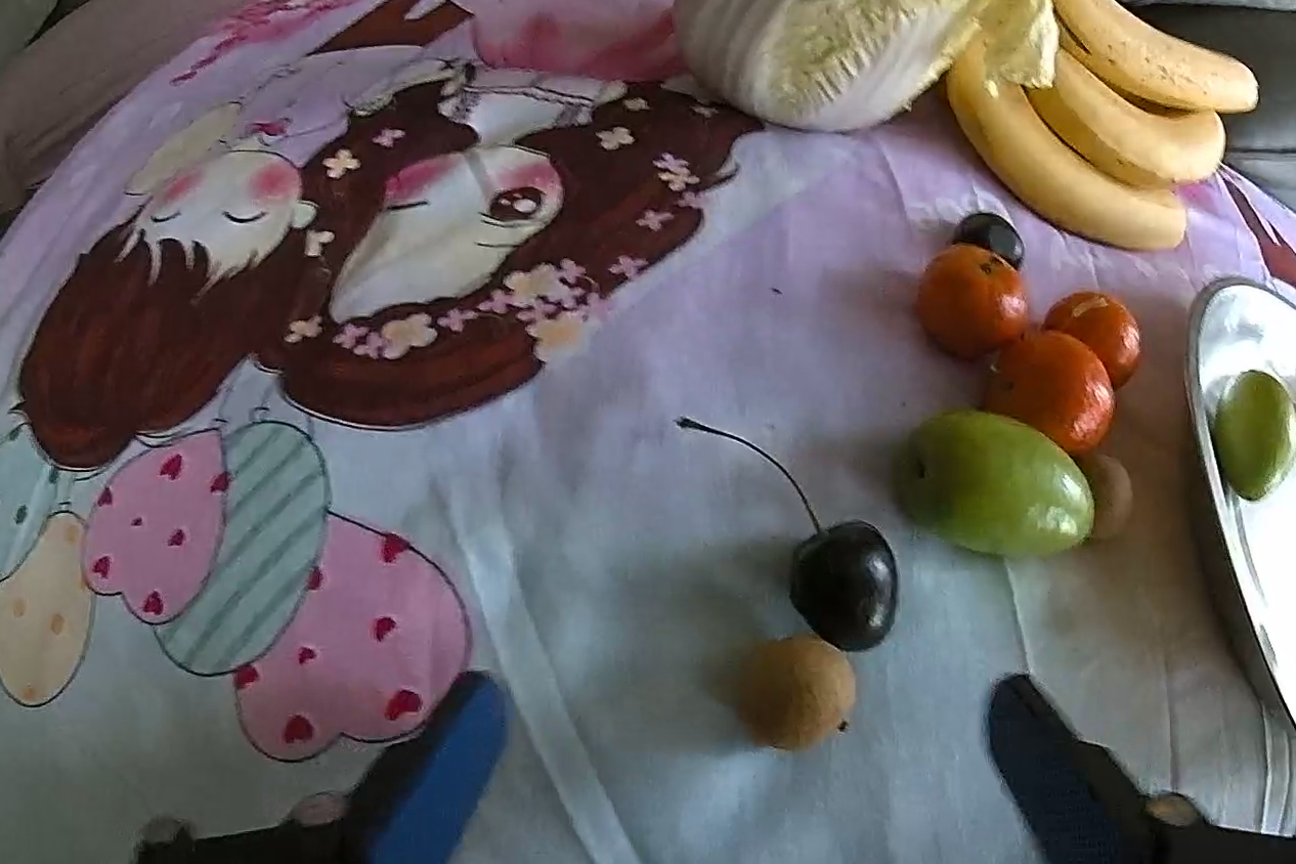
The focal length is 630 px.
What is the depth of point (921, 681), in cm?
14.8
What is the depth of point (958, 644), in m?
0.154
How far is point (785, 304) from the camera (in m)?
0.187
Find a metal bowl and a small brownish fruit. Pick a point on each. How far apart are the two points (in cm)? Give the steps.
Metal bowl: at (1258, 622), depth ≈ 13.9 cm
Small brownish fruit: at (797, 687), depth ≈ 12.6 cm
Gap in the image plane ≈ 14.4 cm
Depth gap = 13.9 - 12.6 = 1.3 cm
Total distance = sqrt(gap in the image plane^2 + depth gap^2) = sqrt(14.4^2 + 1.3^2) = 14.5 cm
